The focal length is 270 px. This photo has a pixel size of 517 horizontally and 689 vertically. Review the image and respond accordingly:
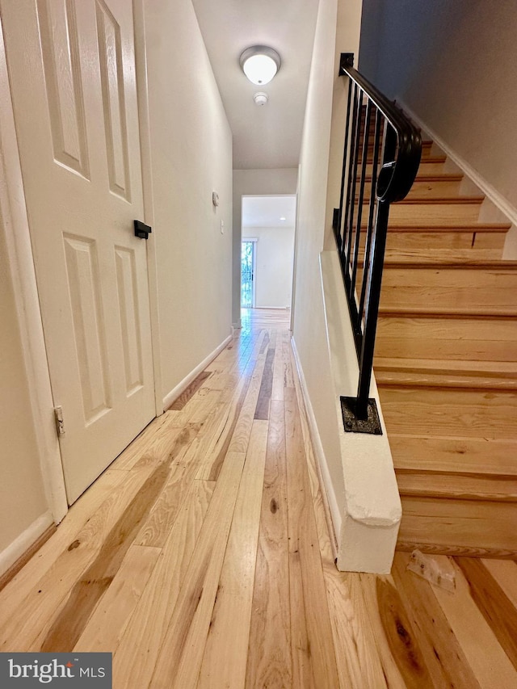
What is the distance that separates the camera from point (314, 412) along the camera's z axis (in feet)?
4.35

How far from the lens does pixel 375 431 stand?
77cm

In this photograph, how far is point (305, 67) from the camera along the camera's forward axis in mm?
2338

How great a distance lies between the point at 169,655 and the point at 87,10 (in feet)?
5.97

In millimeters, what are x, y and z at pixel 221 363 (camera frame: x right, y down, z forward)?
(-357, 189, 2615)

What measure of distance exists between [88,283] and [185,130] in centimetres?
148

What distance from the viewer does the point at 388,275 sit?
1.18 meters

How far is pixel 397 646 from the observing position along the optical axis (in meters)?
0.56

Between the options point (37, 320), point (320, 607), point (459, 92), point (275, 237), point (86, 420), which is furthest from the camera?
point (275, 237)

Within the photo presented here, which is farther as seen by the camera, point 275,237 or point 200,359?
point 275,237

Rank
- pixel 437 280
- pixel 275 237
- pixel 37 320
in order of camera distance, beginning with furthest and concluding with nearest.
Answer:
1. pixel 275 237
2. pixel 437 280
3. pixel 37 320

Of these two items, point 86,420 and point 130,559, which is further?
point 86,420

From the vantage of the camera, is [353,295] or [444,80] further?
[444,80]

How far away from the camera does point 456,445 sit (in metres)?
0.86

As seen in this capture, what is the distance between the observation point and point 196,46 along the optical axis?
1.95 m

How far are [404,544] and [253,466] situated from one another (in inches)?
22.0

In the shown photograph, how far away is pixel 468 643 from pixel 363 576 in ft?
0.71

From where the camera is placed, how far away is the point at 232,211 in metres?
3.56

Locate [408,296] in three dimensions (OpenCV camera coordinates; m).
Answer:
(0.65, -0.21, 1.16)

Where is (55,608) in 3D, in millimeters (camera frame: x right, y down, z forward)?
(-460, 599, 609)

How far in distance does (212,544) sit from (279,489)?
1.00ft

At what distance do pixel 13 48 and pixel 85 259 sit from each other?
0.52 metres

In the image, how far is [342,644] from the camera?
56 cm
